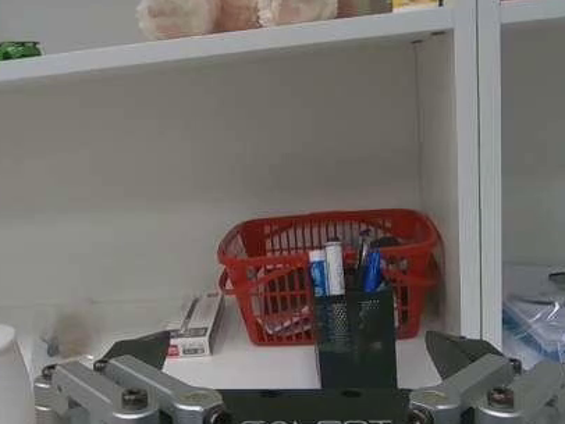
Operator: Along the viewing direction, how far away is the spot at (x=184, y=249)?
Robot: About 78.9 cm.
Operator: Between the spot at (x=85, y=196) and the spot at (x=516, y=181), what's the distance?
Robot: About 59.6 cm.
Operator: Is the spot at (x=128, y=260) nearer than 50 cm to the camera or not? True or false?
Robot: False.
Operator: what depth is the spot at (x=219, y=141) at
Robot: About 74.6 cm.
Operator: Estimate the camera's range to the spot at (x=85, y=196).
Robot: About 78.3 cm.
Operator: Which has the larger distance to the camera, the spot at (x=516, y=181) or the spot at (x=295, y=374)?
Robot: The spot at (x=516, y=181).
